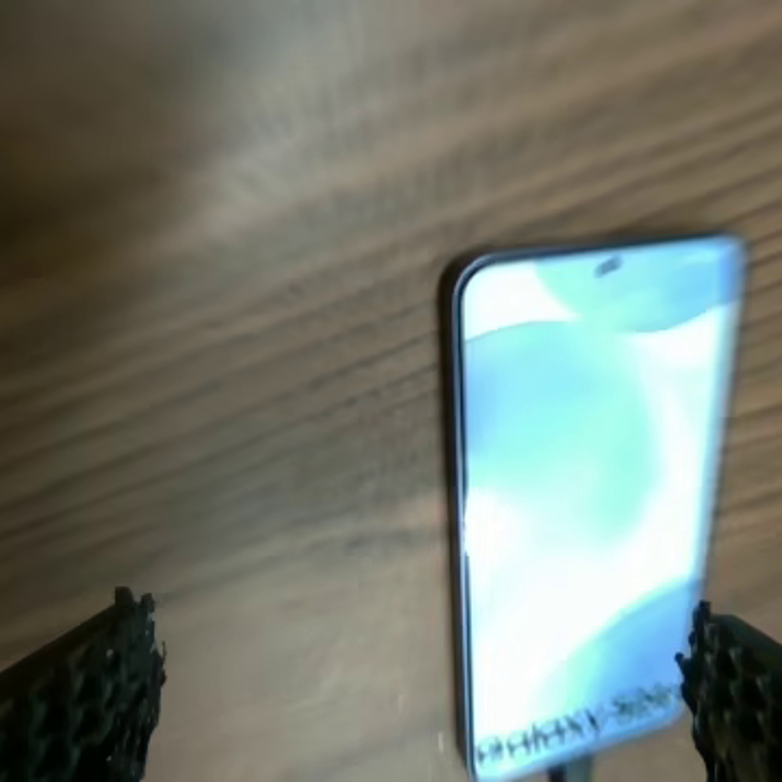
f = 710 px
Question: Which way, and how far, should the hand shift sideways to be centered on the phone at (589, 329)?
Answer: 0.038m right

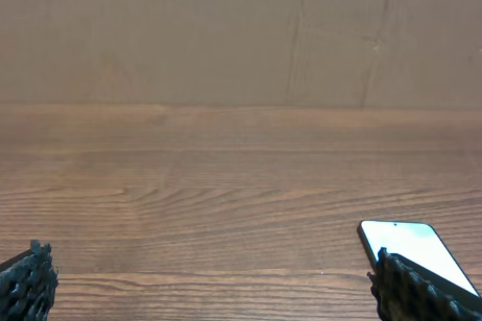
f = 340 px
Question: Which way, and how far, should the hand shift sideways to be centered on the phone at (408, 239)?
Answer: 0.187m right

